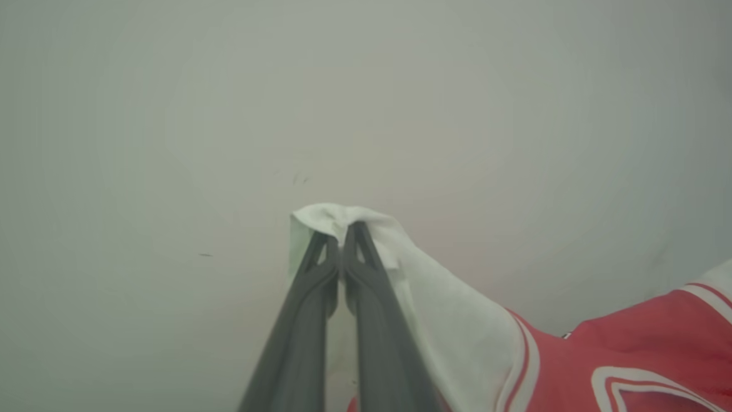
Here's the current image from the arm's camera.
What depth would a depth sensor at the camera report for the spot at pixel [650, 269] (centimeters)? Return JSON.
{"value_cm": 57.7}
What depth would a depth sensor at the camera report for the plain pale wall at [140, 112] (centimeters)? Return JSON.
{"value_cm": 30.7}
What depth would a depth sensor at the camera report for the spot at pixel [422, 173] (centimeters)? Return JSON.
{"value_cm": 40.7}
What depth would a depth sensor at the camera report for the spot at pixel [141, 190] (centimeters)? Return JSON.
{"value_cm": 32.6}
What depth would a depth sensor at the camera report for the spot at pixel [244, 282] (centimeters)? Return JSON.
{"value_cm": 38.1}
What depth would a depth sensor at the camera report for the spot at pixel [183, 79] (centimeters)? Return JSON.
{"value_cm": 31.0}
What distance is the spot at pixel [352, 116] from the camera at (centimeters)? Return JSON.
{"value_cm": 36.6}
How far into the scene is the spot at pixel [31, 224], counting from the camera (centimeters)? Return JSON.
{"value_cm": 30.4}
